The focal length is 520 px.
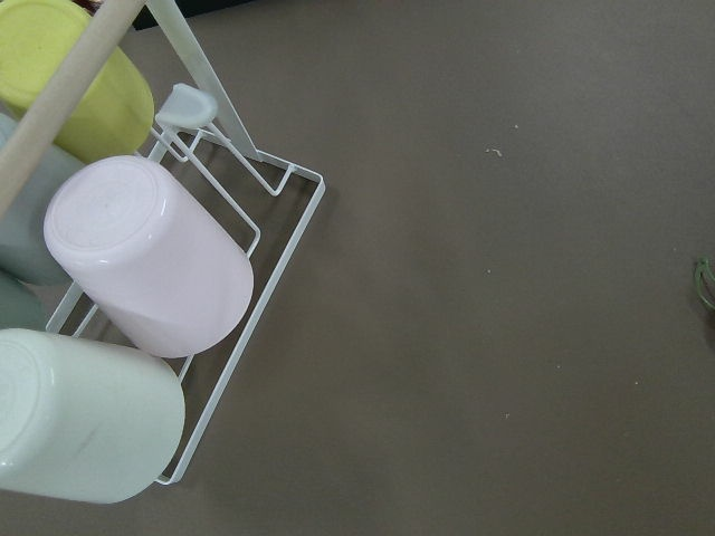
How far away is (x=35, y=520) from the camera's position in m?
0.330

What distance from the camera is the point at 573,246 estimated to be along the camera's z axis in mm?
358

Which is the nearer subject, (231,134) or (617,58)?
(231,134)

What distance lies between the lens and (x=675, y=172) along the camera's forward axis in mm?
368

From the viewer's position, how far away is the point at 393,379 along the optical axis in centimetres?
34.0

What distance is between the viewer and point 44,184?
0.239 metres

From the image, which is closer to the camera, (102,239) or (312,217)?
(102,239)

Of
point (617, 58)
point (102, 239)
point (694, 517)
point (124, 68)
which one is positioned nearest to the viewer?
point (102, 239)

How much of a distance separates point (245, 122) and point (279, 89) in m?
0.038

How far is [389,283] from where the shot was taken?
0.360 metres

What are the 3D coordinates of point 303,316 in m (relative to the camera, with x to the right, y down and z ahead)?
(-0.038, 0.031, 0.357)

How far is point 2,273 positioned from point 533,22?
1.334 feet

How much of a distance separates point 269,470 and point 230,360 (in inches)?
2.94

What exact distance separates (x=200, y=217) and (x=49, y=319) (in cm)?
19.9

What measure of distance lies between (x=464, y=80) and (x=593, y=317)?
7.94 inches

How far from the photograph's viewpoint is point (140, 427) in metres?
0.229

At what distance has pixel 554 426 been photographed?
12.78 inches

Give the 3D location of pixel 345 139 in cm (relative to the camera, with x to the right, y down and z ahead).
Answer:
(-0.9, -10.0, 39.5)

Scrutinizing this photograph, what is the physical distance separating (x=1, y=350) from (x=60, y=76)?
0.113 meters

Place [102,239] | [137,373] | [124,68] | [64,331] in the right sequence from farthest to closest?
1. [64,331]
2. [124,68]
3. [137,373]
4. [102,239]

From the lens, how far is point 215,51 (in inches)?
16.87

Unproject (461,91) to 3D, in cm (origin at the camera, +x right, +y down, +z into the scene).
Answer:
(8.0, -13.9, 40.0)

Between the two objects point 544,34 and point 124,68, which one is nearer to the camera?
point 124,68
